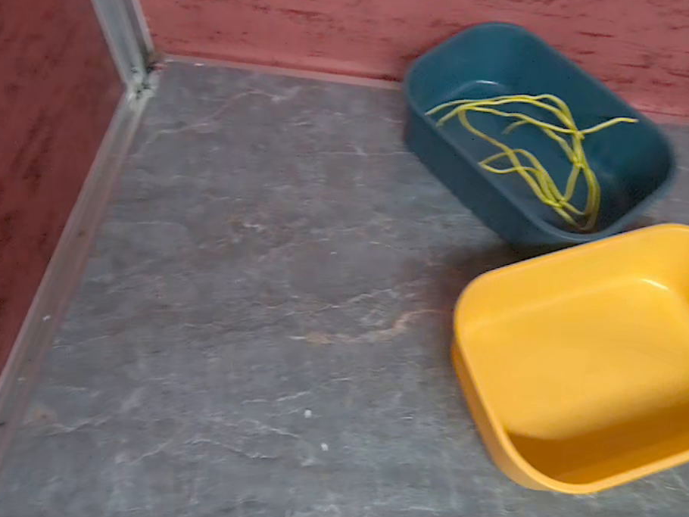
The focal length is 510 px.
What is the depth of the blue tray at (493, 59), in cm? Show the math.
Physical size ≈ 17.1 cm
Opposite edges: (473, 211), (582, 71)
Size in pixels = √((582 − 473)² + (211 − 71)²) = 177 px
Distance = focal length × physical size / size in pixels = 510 × 17.1 / 177 = 49.3 cm
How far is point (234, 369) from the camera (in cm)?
44.5
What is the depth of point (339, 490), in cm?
40.2
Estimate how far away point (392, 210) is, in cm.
51.3
